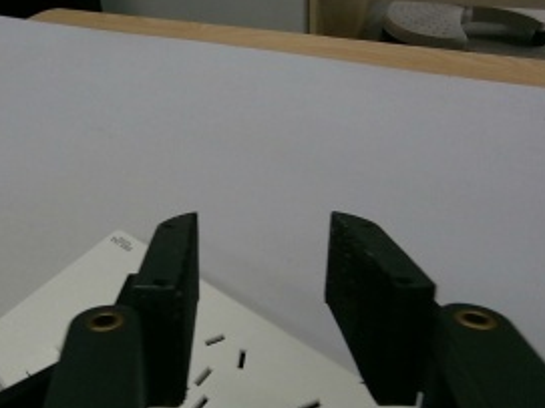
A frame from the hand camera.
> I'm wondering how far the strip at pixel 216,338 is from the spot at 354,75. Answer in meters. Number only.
0.281
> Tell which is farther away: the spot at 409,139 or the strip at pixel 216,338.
spot at 409,139
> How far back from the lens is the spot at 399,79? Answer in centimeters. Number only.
37.2
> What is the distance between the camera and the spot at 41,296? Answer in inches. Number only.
7.4
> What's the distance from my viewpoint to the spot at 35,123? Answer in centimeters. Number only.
35.4
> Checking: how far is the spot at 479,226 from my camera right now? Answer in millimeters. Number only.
245
